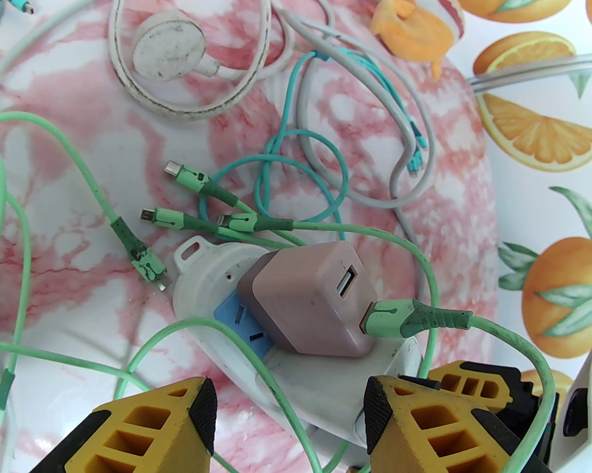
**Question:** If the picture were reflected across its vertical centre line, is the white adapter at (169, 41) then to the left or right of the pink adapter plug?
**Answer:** right

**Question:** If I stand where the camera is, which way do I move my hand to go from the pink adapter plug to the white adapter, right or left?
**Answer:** left

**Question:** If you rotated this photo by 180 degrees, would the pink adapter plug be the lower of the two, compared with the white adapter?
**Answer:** no

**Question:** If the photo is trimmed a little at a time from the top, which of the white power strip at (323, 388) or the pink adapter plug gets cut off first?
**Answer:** the pink adapter plug

